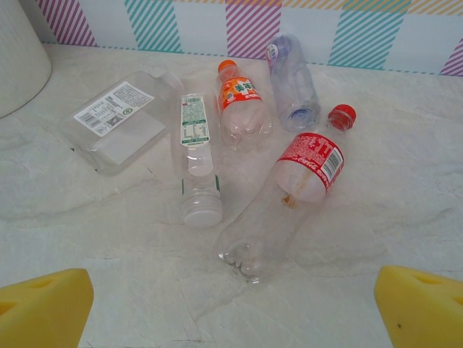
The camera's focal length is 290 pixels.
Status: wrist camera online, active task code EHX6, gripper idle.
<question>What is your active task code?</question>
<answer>EHX6</answer>
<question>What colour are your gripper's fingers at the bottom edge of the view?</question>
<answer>Yellow</answer>
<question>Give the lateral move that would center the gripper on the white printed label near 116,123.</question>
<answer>Approximately 135 millimeters left.</answer>
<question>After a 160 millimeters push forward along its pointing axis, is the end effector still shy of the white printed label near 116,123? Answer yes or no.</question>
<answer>yes</answer>
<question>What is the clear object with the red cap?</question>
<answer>It is an empty plastic drink bottle.</answer>
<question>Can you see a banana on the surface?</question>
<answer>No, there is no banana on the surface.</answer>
